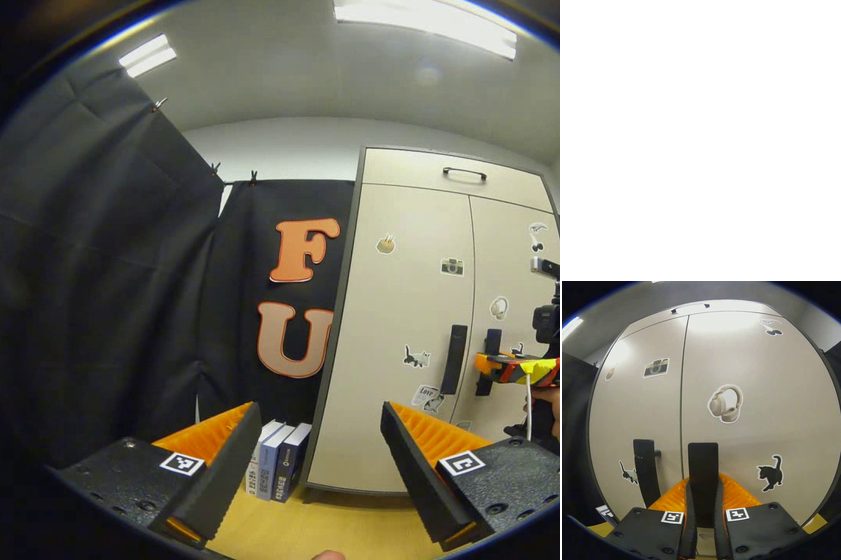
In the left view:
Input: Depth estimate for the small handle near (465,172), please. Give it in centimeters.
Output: 44.1
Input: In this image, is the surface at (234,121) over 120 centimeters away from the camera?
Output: yes
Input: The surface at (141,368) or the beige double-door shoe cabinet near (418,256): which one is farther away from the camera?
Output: surface at (141,368)
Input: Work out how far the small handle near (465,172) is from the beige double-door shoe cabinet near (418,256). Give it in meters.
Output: 0.314
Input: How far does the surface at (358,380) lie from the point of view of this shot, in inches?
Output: 16.4
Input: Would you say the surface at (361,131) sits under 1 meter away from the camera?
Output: no
